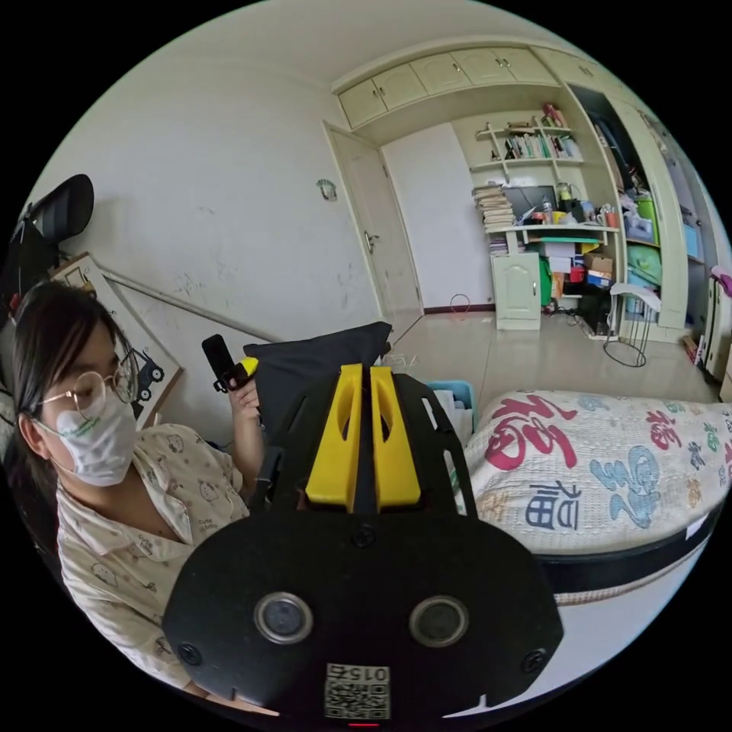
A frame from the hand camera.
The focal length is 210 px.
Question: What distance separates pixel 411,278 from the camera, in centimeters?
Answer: about 274.7 centimeters

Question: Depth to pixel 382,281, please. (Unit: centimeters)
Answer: about 222.9 centimeters

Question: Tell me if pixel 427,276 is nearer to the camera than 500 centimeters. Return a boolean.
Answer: true

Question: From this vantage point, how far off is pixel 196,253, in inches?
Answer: about 34.6 inches

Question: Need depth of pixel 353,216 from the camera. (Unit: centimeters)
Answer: about 178.4 centimeters

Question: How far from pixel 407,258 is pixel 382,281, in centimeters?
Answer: about 75.8 centimeters

